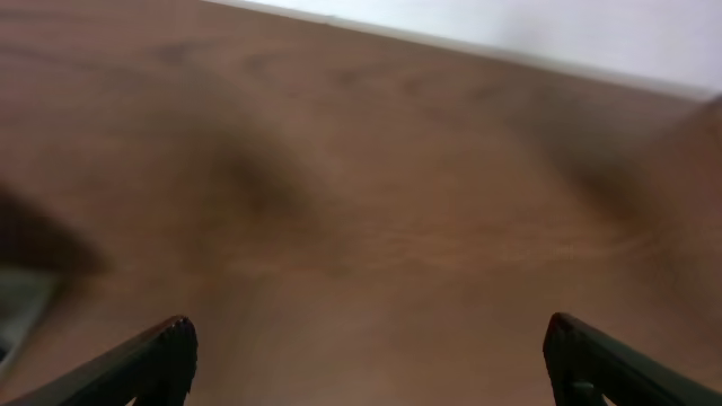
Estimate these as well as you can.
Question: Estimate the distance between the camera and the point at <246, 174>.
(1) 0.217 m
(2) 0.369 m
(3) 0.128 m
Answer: 2

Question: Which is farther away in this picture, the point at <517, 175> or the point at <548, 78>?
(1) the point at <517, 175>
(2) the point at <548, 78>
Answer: 2

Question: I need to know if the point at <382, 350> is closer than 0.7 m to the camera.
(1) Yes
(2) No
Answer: 1

